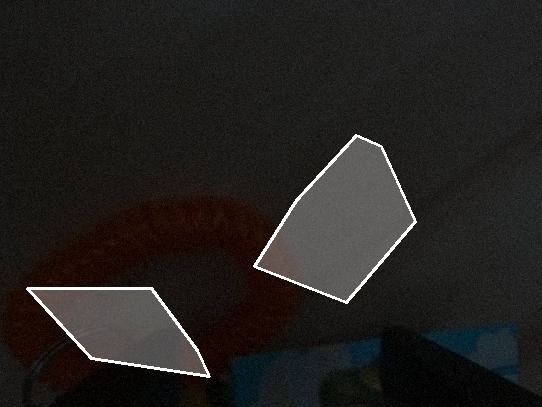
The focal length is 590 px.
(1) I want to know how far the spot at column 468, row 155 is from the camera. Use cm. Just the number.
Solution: 12.6
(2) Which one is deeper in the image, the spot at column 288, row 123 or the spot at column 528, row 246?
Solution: spot at column 528, row 246
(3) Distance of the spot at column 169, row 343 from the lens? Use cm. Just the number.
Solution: 9.6
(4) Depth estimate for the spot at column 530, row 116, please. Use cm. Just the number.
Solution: 12.6
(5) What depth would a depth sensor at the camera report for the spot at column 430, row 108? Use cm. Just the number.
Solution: 11.7
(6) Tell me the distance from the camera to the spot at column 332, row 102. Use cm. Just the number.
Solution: 10.9
